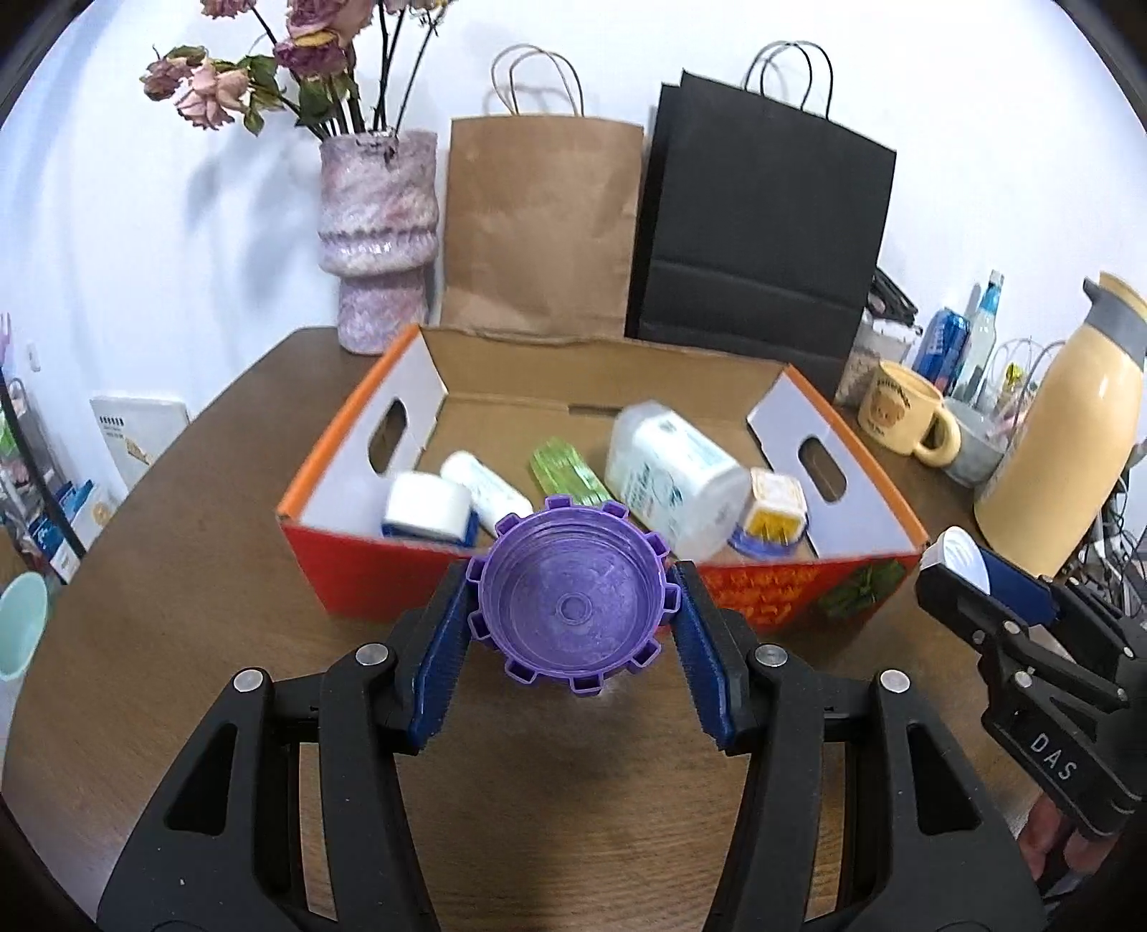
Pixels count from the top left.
Kindly provide the distance between the red cardboard box located at (444, 393) and the tape roll located at (428, 506). Answer in a sentence. That's roughly 7.1 inches.
Ignore everything else; how wide is the purple toothed lid? Answer in a sentence. It measures about 2.0 inches.
I'd like the distance from the camera to the tape roll located at (428, 506). Tell me briefly. Estimated at 8.1 inches.
